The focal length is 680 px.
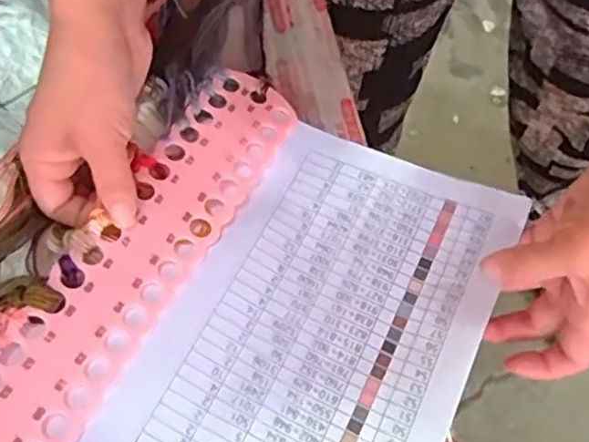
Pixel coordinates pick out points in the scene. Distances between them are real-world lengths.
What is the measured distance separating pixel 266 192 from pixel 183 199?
0.051 m

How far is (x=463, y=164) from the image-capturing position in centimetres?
115.8

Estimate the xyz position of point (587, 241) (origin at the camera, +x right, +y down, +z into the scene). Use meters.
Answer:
(0.133, 0.010, 0.314)

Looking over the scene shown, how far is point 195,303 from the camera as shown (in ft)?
1.146

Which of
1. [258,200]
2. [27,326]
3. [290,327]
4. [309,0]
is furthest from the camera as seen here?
[309,0]

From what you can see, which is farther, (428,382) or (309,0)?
(309,0)

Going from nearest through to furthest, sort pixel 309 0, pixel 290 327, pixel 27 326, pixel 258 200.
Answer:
1. pixel 27 326
2. pixel 290 327
3. pixel 258 200
4. pixel 309 0

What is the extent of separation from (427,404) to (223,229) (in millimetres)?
141

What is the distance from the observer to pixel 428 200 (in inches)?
15.71

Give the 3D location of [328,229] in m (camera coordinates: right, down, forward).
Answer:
(0.019, 0.005, 0.390)

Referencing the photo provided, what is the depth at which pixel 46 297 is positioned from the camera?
32.2cm

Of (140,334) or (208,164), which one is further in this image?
(208,164)

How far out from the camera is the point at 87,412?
307 millimetres

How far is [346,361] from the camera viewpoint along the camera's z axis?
34.8 cm

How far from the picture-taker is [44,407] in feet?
0.989

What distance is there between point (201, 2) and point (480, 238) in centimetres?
26.1

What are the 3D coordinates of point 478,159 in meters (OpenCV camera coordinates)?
(0.308, -0.103, 1.161)

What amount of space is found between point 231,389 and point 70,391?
0.250 feet

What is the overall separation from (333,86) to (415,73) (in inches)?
7.41

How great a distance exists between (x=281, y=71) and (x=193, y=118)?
0.104 metres

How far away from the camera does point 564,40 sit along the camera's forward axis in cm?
62.4

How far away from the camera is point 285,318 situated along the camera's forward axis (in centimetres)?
35.7

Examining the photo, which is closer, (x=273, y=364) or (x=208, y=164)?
(x=273, y=364)
